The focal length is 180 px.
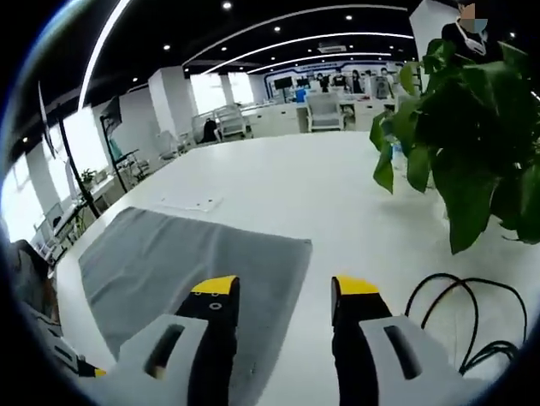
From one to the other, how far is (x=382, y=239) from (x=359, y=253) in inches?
1.76

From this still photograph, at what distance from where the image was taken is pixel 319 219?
0.991 feet

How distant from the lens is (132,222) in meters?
0.459

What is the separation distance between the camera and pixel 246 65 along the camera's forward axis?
17.245ft

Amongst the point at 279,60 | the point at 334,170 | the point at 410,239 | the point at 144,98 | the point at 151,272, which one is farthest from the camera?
the point at 279,60

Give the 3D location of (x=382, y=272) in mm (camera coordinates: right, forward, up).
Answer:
(141, 187, -91)

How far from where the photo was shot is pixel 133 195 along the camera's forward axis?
0.695 meters

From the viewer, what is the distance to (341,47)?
12.768 ft

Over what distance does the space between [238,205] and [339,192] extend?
0.220 meters

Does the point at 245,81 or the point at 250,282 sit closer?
the point at 250,282

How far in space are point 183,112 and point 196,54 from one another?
1674mm

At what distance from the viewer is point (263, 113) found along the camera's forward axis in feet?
8.161

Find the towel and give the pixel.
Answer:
(185, 263)

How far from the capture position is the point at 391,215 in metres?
0.262

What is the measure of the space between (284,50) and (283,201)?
6.631 metres

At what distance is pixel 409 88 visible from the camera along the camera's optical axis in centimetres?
19.8

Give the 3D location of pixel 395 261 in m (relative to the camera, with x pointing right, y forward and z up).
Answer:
(0.167, 0.192, -0.081)

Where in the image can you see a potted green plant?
(463, 109)

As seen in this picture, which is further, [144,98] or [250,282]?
[144,98]
